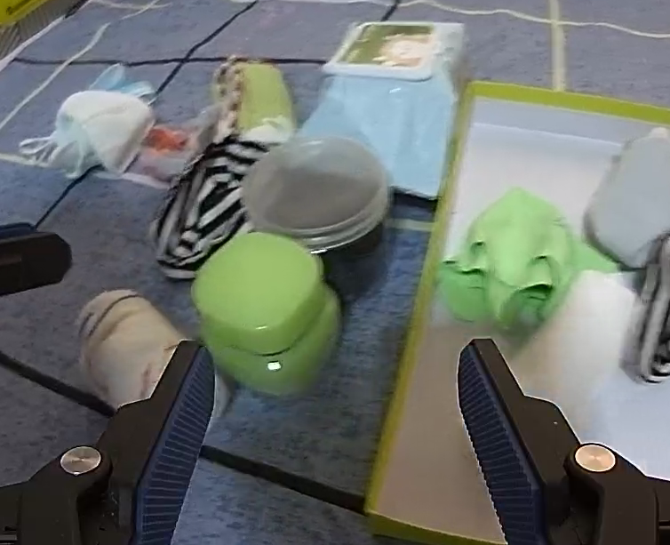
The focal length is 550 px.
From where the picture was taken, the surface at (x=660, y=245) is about 9.1 in away.
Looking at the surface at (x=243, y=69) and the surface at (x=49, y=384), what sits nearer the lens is the surface at (x=49, y=384).
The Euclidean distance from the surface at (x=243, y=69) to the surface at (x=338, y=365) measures 9.3 in.
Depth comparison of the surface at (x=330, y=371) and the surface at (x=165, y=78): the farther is the surface at (x=165, y=78).
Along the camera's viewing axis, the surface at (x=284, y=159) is 10.6 in out.
